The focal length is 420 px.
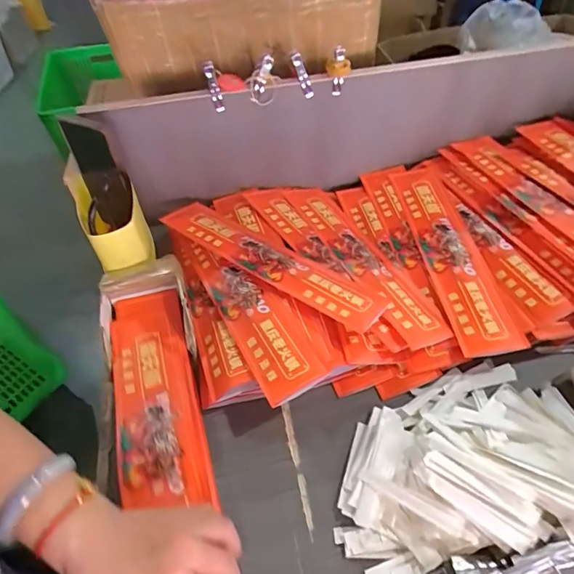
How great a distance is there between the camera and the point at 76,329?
1.489 metres

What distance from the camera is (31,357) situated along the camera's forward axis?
135.4 centimetres

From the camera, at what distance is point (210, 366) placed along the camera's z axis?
48.9 cm

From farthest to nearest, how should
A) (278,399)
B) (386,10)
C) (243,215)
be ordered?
(386,10)
(243,215)
(278,399)

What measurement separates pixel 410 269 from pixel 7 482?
0.487 meters

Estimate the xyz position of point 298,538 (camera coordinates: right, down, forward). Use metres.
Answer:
(0.011, 0.237, 0.395)

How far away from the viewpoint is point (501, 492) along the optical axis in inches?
14.16

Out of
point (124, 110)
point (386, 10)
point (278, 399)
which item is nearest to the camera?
point (278, 399)

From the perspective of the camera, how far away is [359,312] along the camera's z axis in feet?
1.597

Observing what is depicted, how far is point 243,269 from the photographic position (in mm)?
550

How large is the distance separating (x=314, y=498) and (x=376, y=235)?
363 mm

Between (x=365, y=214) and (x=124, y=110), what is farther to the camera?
(x=365, y=214)

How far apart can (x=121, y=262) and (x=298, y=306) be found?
237mm

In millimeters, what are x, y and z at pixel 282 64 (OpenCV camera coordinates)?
(-7, -353, 664)

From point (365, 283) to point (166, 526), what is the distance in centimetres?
34.3

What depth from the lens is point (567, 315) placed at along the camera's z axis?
1.577 ft

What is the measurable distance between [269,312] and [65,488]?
0.268 m

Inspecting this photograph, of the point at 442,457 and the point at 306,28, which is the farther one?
the point at 306,28

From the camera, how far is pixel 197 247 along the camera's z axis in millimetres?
597

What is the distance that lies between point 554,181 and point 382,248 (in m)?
0.253

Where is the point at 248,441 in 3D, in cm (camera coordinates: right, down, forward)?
(-4.2, 16.9, 45.8)

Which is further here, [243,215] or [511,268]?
[243,215]

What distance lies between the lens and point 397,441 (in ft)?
1.414
